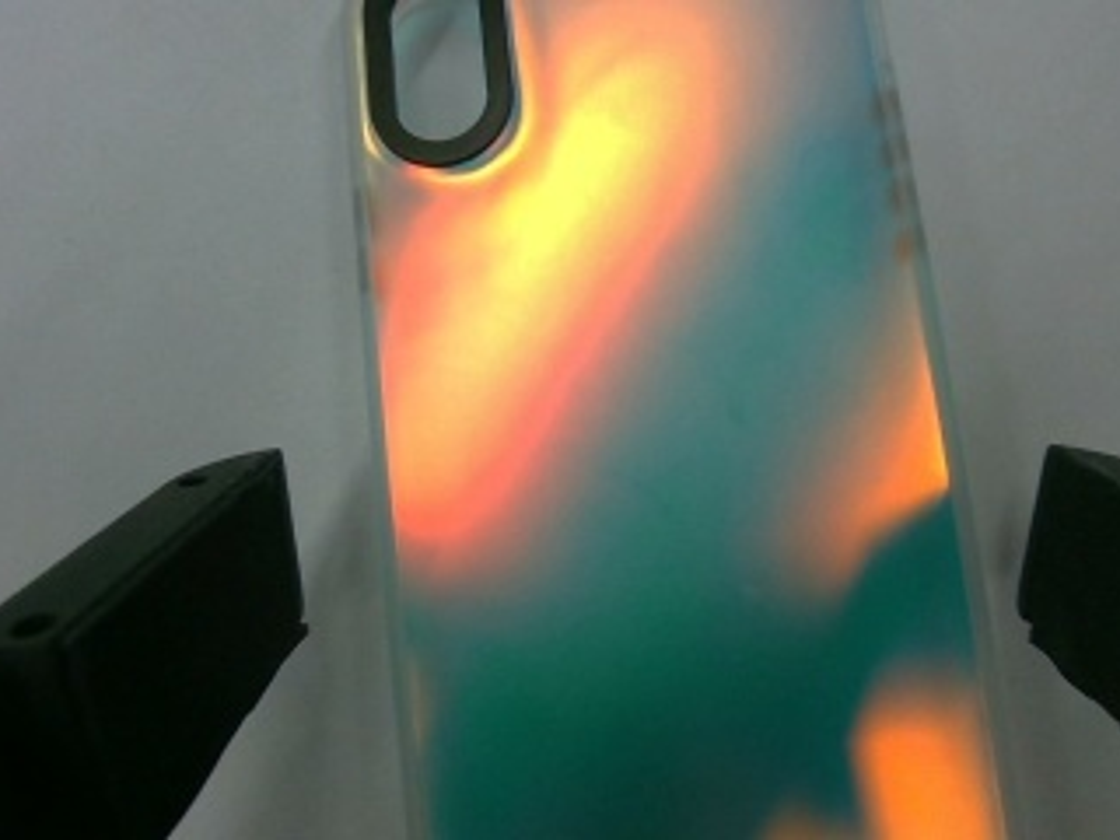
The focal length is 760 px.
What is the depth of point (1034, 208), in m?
0.114
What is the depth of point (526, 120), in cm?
9.8
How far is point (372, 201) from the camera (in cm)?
11.3
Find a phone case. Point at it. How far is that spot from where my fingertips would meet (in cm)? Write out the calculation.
Where the fingertips would meet: pixel (663, 470), depth ≈ 11.4 cm
Phone case: pixel (663, 456), depth ≈ 9.3 cm
Forward = object depth − fingertip depth = 9.3 − 11.4 = -2.1 cm
Right of the fingertips ≈ -0.2 cm
Down from the fingertips ≈ -0.3 cm
Straight-line distance = √(forward² + right² + down²) = √((-2.1)² + (-0.2)² + (-0.3)²) = 2.1 cm
